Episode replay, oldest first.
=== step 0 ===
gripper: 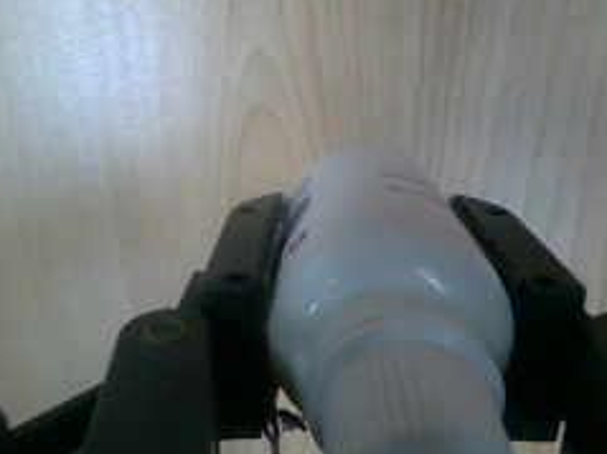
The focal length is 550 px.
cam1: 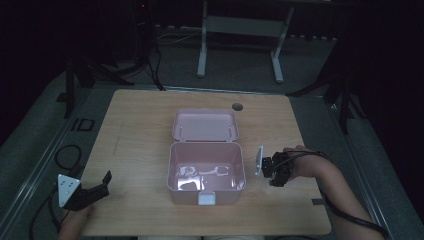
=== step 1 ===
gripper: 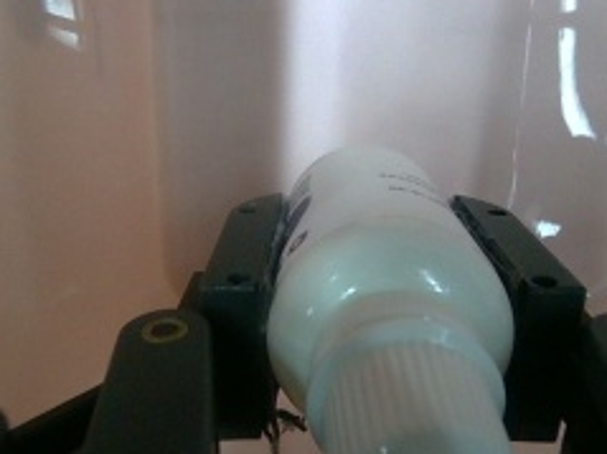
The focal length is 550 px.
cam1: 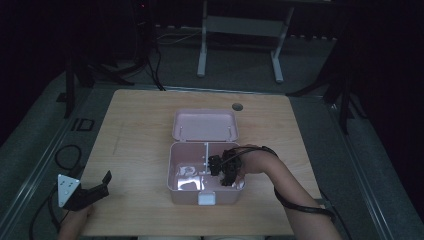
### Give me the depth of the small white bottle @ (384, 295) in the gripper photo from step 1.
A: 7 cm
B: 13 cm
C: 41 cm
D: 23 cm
A

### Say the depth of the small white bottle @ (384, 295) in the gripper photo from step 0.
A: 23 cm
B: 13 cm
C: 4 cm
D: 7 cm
D

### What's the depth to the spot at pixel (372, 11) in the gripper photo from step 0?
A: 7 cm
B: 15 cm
B

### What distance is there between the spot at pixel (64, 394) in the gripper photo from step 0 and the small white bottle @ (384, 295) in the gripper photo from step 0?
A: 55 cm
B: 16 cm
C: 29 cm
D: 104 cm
B

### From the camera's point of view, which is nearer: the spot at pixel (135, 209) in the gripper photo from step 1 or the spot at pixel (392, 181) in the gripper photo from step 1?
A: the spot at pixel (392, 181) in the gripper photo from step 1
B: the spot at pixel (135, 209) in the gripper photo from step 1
A

